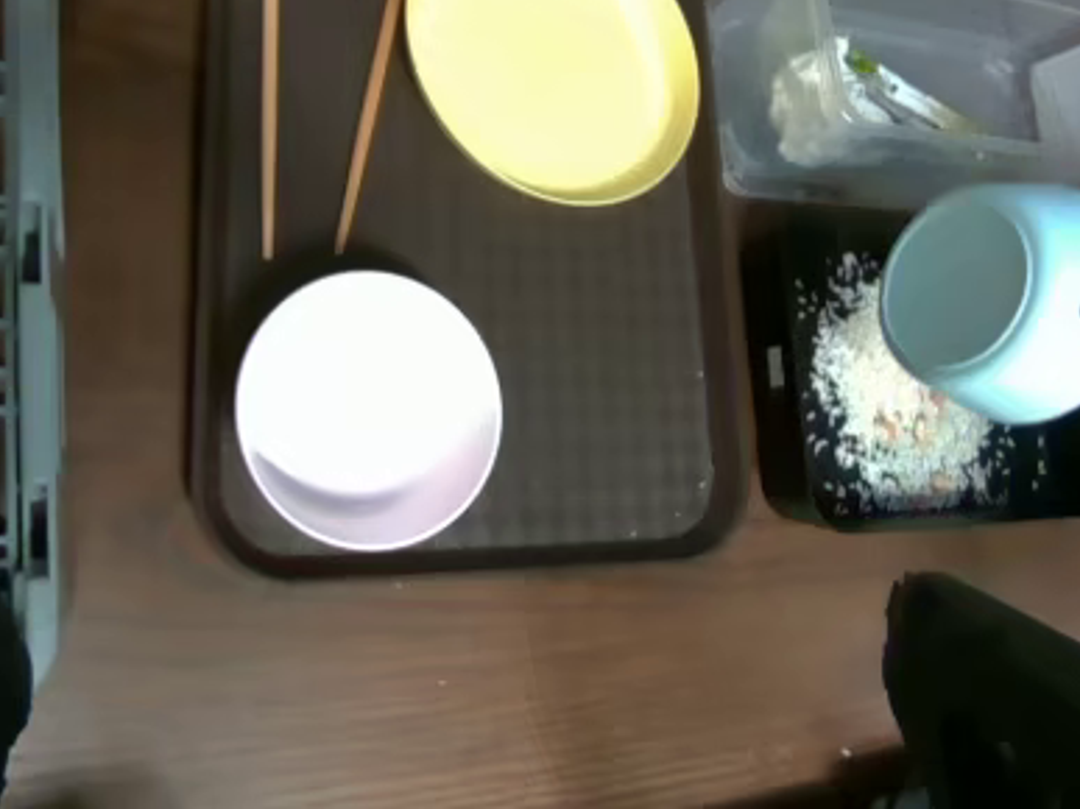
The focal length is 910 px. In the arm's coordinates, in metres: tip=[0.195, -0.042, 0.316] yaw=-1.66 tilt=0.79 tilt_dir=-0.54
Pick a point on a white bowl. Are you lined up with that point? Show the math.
White bowl: pixel (369, 403)
Where the gripper would land if lowered vertically: (134, 551)
Gap right in the image ≈ 0.100 m
Gap up in the image ≈ 0.069 m
Image right, in the arm's axes = (cos(yaw), sin(yaw)) = (cos(-1.66), sin(-1.66)) = (-0.089, -0.996)
Image up, in the arm's axes = (-sin(yaw), cos(yaw)) = (0.996, -0.089)
Move = gap right · image right + gap up · image up = 0.100 · (-0.089, -0.996) + 0.069 · (0.996, -0.089) = (0.060, -0.106) m
Target = tip + move = (0.195, -0.042) + (0.060, -0.106) = (0.255, -0.148) m
Length of the move = √(0.060² + (-0.106)²) = 0.122 m
Lined up (within 0.02 m)? 0.122 ≥ 0.02, so no
